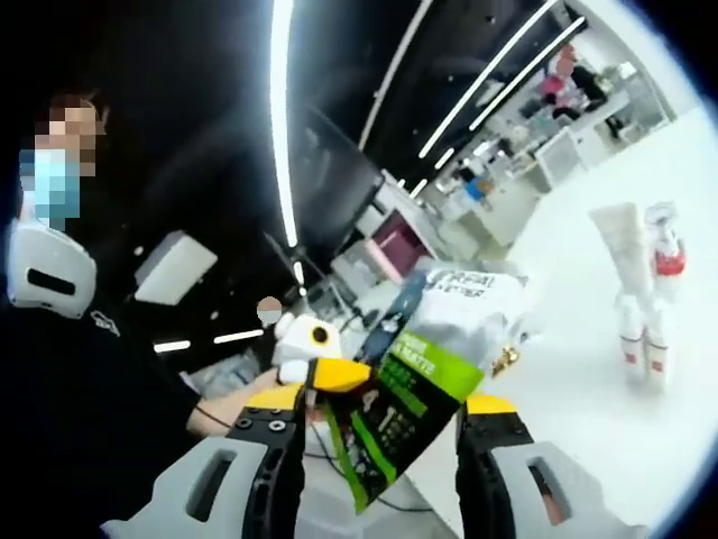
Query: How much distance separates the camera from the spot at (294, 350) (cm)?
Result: 28.3 cm.
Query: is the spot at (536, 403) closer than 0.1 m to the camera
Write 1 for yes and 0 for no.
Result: 0
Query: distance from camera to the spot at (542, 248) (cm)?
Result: 51.1 cm.
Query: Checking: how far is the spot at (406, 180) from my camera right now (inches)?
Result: 185.7 in.
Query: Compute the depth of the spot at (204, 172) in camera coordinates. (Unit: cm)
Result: 166.5 cm.
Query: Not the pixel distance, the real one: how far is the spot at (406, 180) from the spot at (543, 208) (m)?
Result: 4.498 m.
